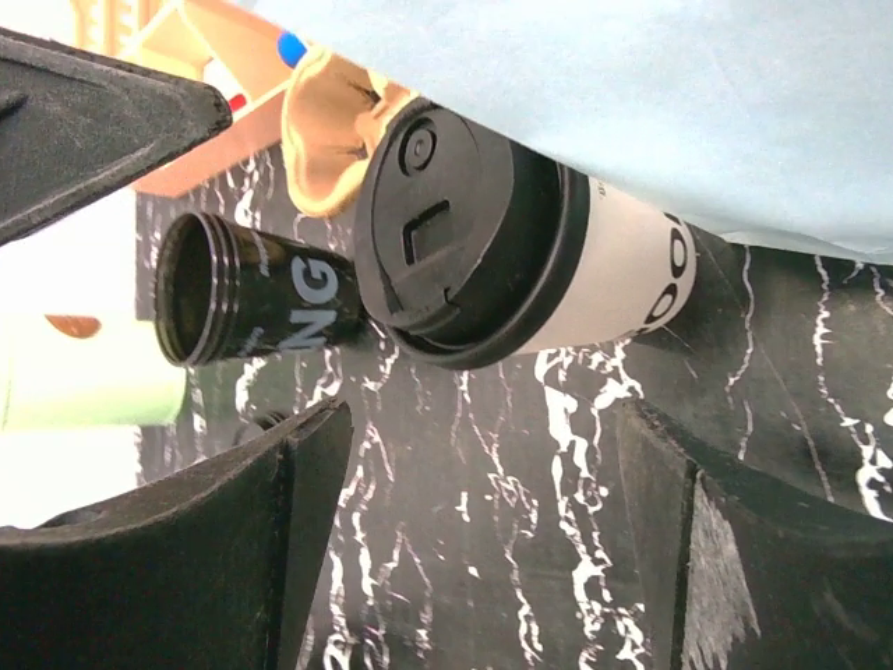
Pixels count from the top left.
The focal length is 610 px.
does the gripper need to shift left to line up with the open dark cup at (246, 295)
Reply YES or NO.
=> YES
What is the Euclidean distance from the gripper fingertips to the lidded white cup at (479, 239)? Round it.
=> My estimate: 5 cm.
How far forward must the end effector still travel before its fingertips come level with the open dark cup at (246, 295)? Round it.
=> Still 15 cm.
